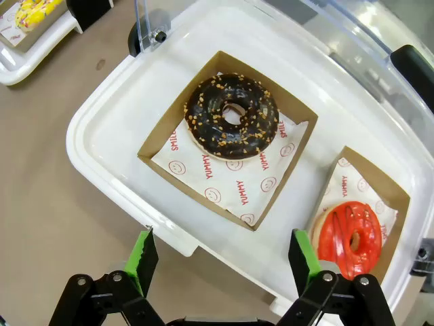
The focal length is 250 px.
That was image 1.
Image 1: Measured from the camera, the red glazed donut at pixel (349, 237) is 9 in away.
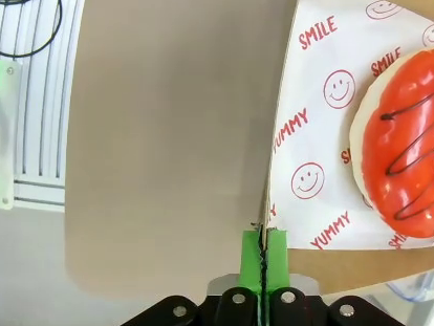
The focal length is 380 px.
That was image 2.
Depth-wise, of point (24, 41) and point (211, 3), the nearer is point (211, 3).
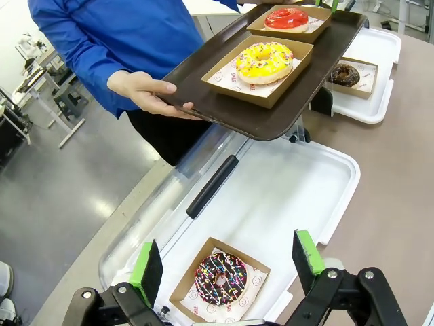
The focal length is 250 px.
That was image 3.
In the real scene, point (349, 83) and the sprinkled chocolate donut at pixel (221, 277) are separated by 21 in, point to point.
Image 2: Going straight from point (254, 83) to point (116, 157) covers 7 in.
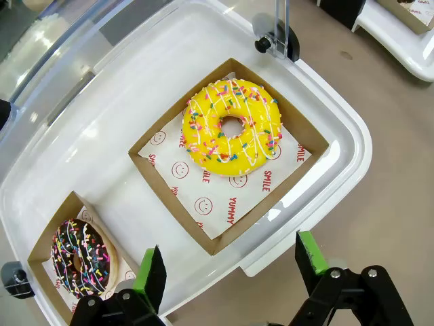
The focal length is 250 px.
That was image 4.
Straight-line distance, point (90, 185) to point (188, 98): 6 in.
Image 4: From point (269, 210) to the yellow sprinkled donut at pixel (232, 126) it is 4 in.
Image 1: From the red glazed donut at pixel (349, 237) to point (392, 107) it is 8 in.
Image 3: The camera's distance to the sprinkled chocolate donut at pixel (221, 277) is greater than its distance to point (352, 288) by 12 in.
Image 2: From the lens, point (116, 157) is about 18 in away.
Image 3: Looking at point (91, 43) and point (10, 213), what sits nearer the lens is point (91, 43).
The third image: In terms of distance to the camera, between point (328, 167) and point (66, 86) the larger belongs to point (66, 86).
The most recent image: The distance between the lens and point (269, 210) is 9 in.
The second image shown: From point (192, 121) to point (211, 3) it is 6 in.
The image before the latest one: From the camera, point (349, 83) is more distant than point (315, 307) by 18 in.
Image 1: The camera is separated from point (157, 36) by 9 in.
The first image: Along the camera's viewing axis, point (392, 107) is 11 in out.
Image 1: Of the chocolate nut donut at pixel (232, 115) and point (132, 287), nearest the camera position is point (132, 287).
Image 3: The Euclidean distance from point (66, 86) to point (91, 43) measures 124 in.
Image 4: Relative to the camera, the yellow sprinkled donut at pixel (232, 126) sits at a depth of 10 in.
